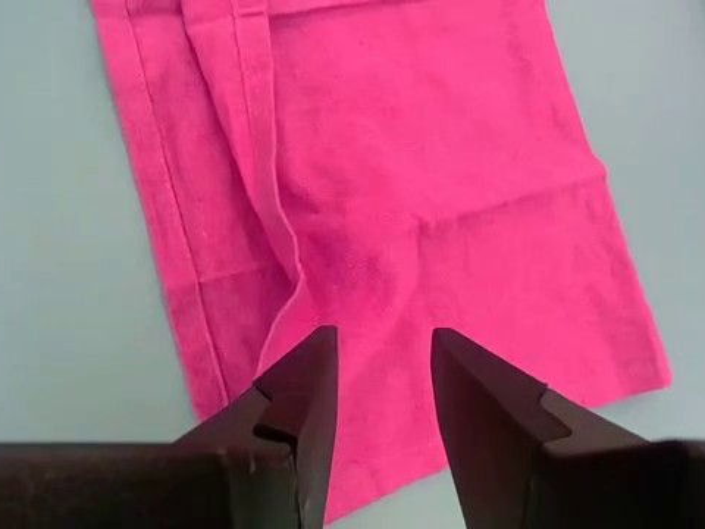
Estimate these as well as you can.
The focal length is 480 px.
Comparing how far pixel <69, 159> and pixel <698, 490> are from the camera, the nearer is pixel <698, 490>.
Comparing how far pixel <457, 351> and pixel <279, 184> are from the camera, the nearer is pixel <457, 351>.
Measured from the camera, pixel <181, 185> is 21.4 centimetres away.
